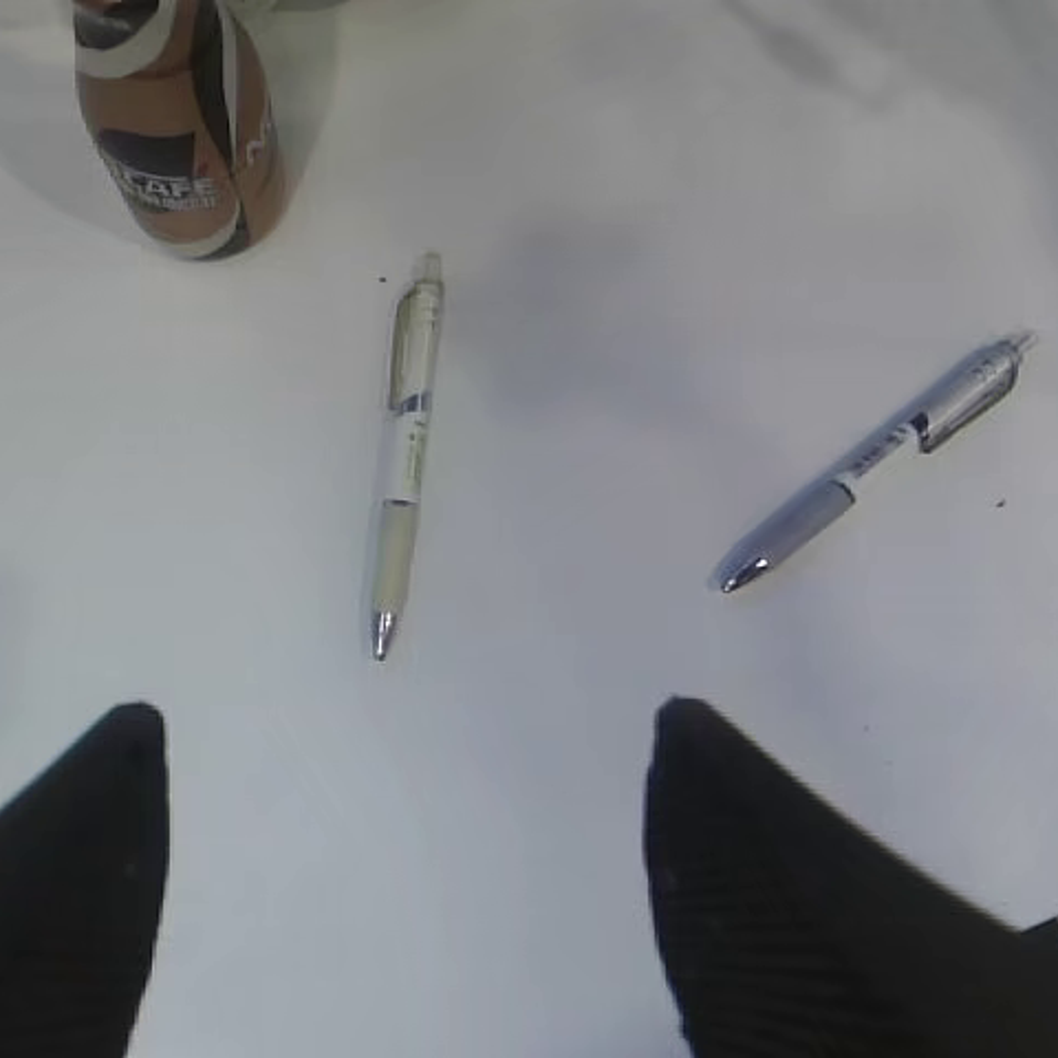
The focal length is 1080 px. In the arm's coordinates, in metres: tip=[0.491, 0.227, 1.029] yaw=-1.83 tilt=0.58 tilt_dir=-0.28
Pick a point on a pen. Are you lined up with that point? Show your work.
Pen: pixel (981, 380)
Spot straight below the gripper: (387, 743)
Offset right in the picture ~ 0.208 m
Offset up in the picture ~ 0.126 m
Picture right, in the arm's axes = (cos(yaw), sin(yaw)) = (cos(-1.83), sin(-1.83)) = (-0.256, -0.967)
Picture up, in the arm's axes = (-sin(yaw), cos(yaw)) = (0.967, -0.256)
Move = offset right * picture right + offset up * picture up = 0.208 * (-0.256, -0.967) + 0.126 * (0.967, -0.256) = (0.069, -0.233) m
New position = tip + move = (0.491, 0.227) + (0.069, -0.233) = (0.560, -0.006) m
Length of the move = sqrt(0.069**2 + (-0.233)**2) = 0.243 m
Lined up (within 0.02 m)? 0.243 >= 0.02, so no
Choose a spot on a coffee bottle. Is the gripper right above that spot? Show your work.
Coffee bottle: pixel (173, 87)
Spot straight below the gripper: (387, 743)
Offset right in the picture ~ -0.063 m
Offset up in the picture ~ 0.178 m
Picture right, in the arm's axes = (cos(yaw), sin(yaw)) = (cos(-1.83), sin(-1.83)) = (-0.256, -0.967)
Picture up, in the arm's axes = (-sin(yaw), cos(yaw)) = (0.967, -0.256)
Move = offset right * picture right + offset up * picture up = -0.063 * (-0.256, -0.967) + 0.178 * (0.967, -0.256) = (0.188, 0.015) m
New position = tip + move = (0.491, 0.227) + (0.188, 0.015) = (0.679, 0.242) m
Length of the move = sqrt(0.188**2 + 0.015**2) = 0.189 m
Lined up (within 0.02 m)? 0.189 >= 0.02, so no
